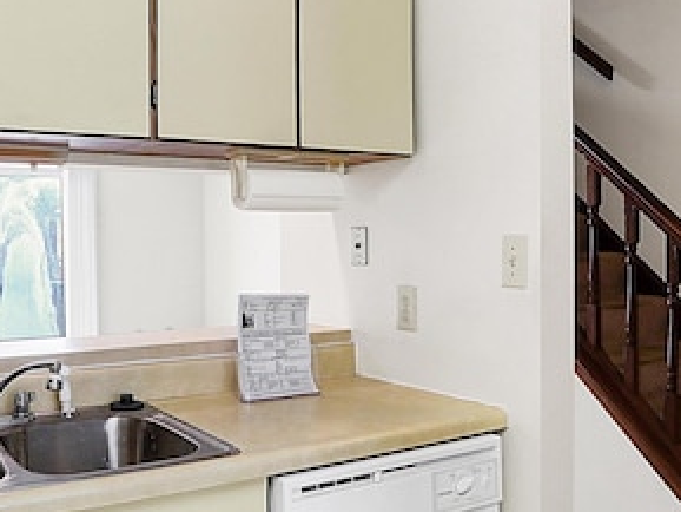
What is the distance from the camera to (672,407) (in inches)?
107

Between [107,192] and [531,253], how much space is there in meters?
4.22

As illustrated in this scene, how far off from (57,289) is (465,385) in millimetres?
4132

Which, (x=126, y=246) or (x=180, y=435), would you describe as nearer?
(x=180, y=435)

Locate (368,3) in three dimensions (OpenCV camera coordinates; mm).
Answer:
(70, -655, 2098)

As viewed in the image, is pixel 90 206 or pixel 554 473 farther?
pixel 90 206

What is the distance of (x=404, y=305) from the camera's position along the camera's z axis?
7.29ft

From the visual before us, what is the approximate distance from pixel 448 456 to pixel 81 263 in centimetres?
415

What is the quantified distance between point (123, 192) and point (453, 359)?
398 cm

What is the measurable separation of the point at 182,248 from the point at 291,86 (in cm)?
386

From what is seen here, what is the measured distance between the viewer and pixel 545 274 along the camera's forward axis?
186 cm

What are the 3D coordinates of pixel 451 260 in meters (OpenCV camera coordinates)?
(0.28, 0.01, 2.08)

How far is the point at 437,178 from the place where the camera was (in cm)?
212

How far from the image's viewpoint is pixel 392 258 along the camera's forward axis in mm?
2279

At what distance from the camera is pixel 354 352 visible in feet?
7.86

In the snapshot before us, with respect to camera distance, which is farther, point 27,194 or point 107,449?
point 27,194

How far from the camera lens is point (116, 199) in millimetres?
5519

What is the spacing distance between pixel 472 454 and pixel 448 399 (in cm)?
22

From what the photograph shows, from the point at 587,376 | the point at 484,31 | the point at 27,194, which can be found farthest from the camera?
the point at 27,194

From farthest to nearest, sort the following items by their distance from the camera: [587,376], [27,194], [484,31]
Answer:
[27,194], [587,376], [484,31]

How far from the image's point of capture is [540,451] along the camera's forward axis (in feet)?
6.13

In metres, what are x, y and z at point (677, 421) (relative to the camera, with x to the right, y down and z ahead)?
(1.11, 0.55, 2.72)

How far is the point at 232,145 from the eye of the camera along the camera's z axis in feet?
6.28
